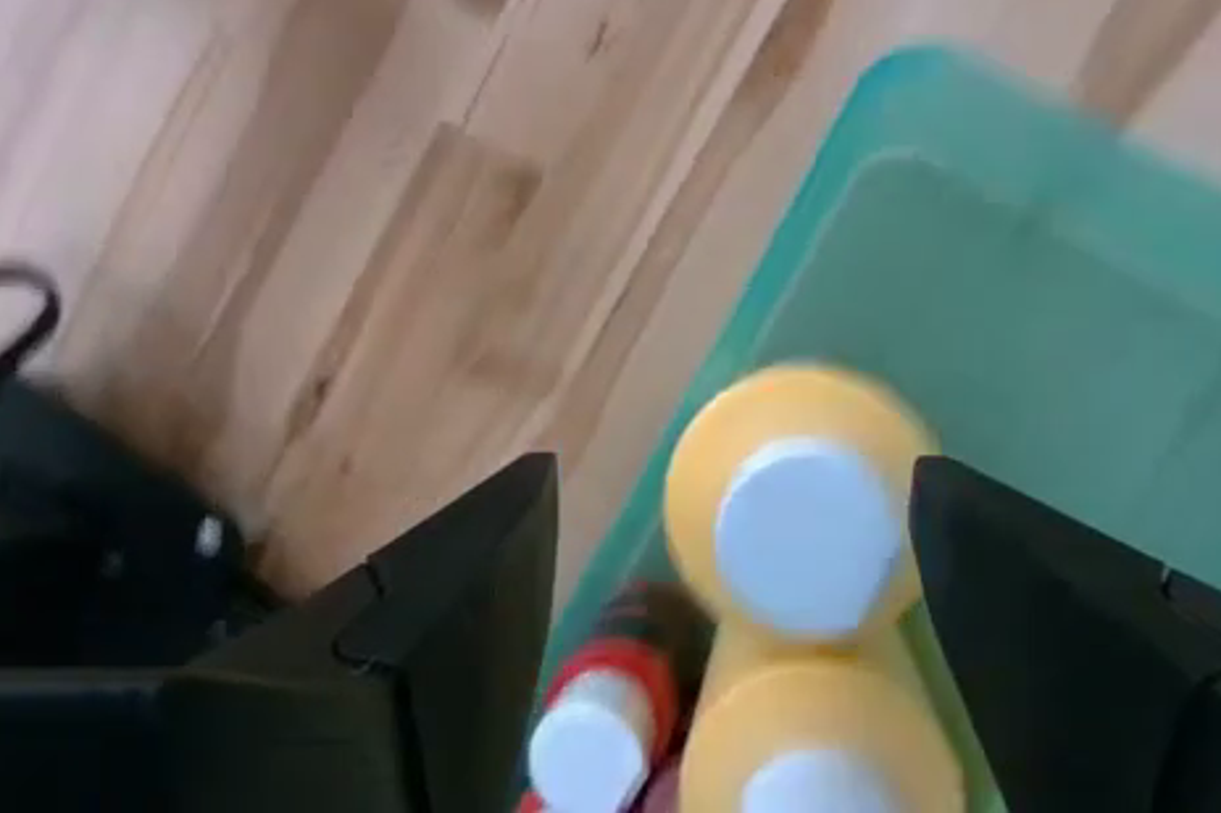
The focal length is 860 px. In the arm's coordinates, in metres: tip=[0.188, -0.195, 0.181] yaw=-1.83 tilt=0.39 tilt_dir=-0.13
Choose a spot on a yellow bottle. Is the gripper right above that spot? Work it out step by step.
Yellow bottle: pixel (801, 445)
Going straight down, the gripper lands at: (723, 462)
Offset right in the image ≈ 0.013 m
Offset up in the image ≈ 0.003 m
Image right, in the arm's axes = (cos(yaw), sin(yaw)) = (cos(-1.83), sin(-1.83)) = (-0.256, -0.967)
Image up, in the arm's axes = (-sin(yaw), cos(yaw)) = (0.967, -0.256)
Move = offset right × image right + offset up × image up = 0.013 × (-0.256, -0.967) + 0.003 × (0.967, -0.256) = (0.000, -0.013) m
New position = tip + move = (0.188, -0.195) + (0.000, -0.013) = (0.188, -0.208) m
Length of the move = √(0.000² + (-0.013)²) = 0.013 m
Lined up (within 0.02 m)? 0.013 < 0.02, so yes
